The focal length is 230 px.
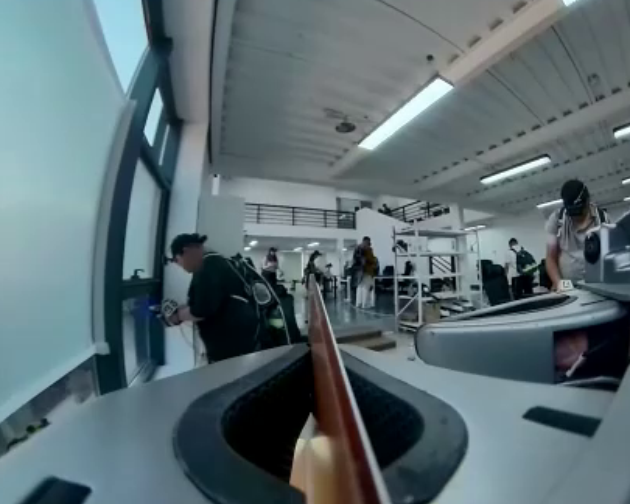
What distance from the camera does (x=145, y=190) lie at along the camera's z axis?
4.435 ft

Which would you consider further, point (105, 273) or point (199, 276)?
point (199, 276)

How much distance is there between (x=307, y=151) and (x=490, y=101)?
242.0 cm

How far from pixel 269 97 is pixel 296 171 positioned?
60.01 inches

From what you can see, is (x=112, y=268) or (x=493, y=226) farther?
(x=493, y=226)

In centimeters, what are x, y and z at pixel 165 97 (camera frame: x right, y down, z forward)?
(-121.7, -124.1, 147.9)

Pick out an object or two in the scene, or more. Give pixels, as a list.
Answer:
- card stand [341,450]

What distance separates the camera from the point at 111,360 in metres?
0.81

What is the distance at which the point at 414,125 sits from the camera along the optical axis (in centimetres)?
252.8

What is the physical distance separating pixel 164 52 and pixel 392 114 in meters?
1.84

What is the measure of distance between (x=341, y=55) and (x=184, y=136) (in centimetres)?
158.6

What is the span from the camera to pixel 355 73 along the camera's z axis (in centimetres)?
175.4

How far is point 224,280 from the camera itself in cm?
132.9

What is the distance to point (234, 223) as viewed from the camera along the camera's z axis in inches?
80.07

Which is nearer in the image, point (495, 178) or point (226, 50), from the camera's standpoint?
point (226, 50)

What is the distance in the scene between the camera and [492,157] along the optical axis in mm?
2944

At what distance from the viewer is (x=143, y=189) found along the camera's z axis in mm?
1324

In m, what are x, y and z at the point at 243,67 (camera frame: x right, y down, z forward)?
(-0.626, -1.600, 1.650)
